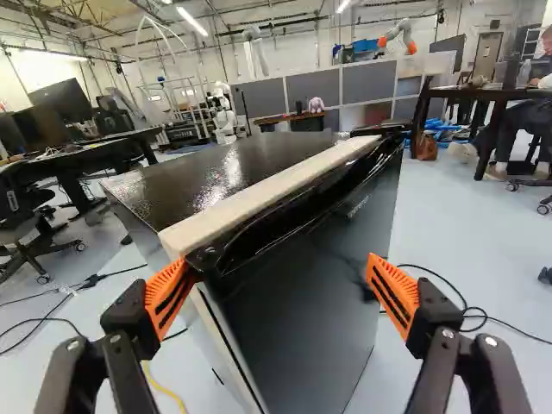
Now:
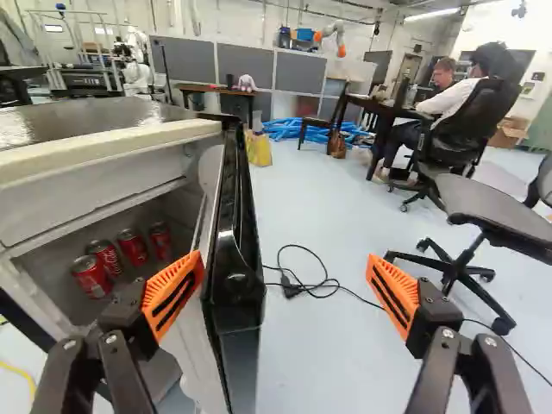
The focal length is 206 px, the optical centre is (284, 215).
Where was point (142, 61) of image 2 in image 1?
[229, 108]
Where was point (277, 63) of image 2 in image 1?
[343, 79]
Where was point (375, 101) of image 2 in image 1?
[473, 88]
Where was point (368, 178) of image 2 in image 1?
[478, 178]
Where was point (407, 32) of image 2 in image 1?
[478, 10]
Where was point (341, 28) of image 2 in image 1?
[408, 26]
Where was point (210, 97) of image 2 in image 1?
[283, 126]
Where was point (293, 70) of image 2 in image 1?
[361, 81]
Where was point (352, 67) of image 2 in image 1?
[427, 61]
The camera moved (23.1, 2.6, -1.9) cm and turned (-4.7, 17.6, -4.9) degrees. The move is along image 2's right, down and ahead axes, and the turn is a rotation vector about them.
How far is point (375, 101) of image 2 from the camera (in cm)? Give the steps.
Same point in image 1: (473, 88)
Lens distortion: too large to triangulate
Depth by eye ≈ 227.7 cm
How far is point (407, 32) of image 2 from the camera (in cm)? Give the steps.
Same point in image 1: (478, 10)
Lens distortion: too large to triangulate
Depth by eye ≈ 605.6 cm
